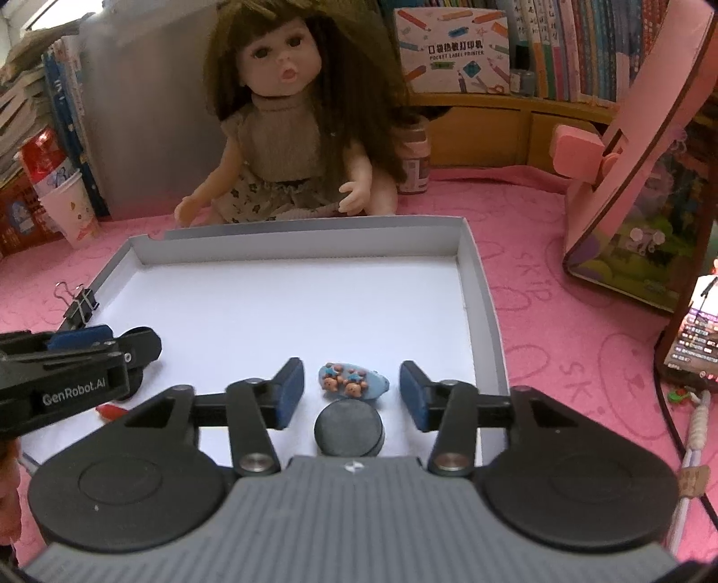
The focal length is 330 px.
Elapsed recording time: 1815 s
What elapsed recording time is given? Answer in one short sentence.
The elapsed recording time is 1815 s.
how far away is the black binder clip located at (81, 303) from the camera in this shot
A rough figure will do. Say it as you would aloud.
two hundred seven millimetres
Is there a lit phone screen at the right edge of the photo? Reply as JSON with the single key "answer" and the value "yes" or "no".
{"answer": "yes"}
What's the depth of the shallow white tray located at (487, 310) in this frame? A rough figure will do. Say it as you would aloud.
one hundred sixty-seven millimetres
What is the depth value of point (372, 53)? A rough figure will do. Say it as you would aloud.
two hundred twenty-nine millimetres
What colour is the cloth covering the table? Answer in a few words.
Pink
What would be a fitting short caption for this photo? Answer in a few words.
Gripper over a tray, doll behind
